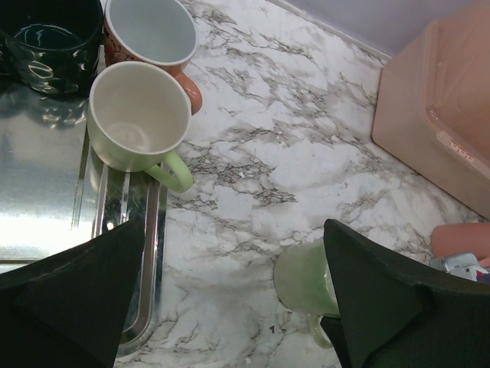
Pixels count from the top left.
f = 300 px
Measuring the gap starting at the black mug located at (x=50, y=31) and ending at the gripper, which direction would the ruler point, from the camera's view, left or right?
Answer:
right
To push the orange mug located at (x=149, y=34) off the nearer of the photo's left and right edges, which side of it do I poke, left or right?
Answer:
right
To give the upright pale green mug located at (x=142, y=115) more sideways clearance from the black mug located at (x=50, y=31), which way should the upright pale green mug located at (x=142, y=115) be slid in the image, right or left?
Answer:
right
Counting pixel columns from the left edge, does the orange mug located at (x=149, y=34) come before the middle column?
Answer:
yes
